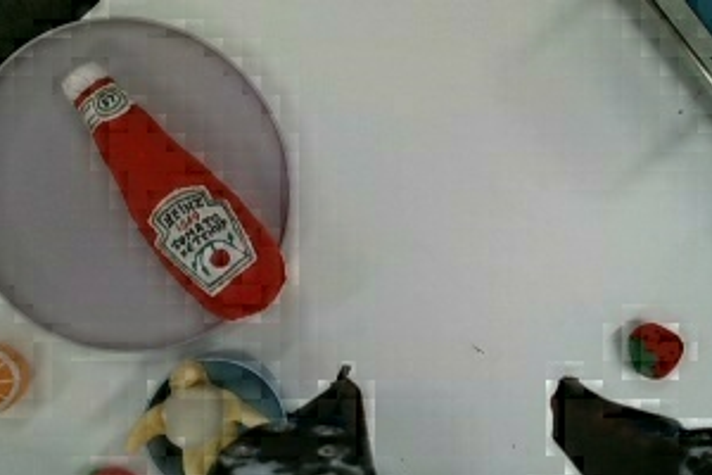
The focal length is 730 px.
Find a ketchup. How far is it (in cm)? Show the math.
Position in the image: (179, 207)
Edge pixels: (72, 102), (270, 301)
Size in pixels = √((270 − 72)² + (301 − 102)²) = 281 px
True size ≈ 19.6 cm
Distance from the camera = focal length × true size / size in pixels = 730 × 19.6 / 281 = 50.9 cm
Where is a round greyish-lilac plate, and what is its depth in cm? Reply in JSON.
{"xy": [29, 250], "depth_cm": 53.7}
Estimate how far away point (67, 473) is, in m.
0.554
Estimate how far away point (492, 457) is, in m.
0.546
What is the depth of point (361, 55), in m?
0.542
